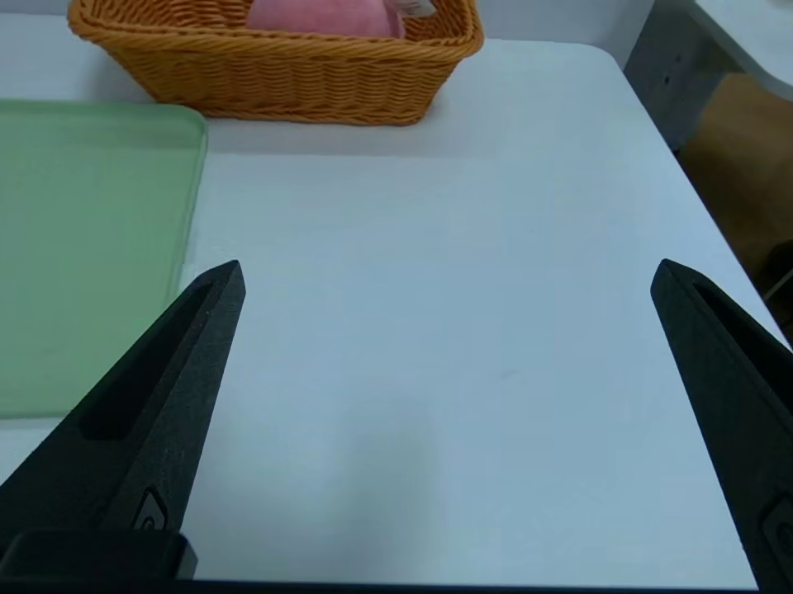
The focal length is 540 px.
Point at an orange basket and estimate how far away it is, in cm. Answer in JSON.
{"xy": [232, 71], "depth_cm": 39.3}
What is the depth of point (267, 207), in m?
0.386
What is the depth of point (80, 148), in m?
0.402
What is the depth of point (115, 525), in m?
0.064
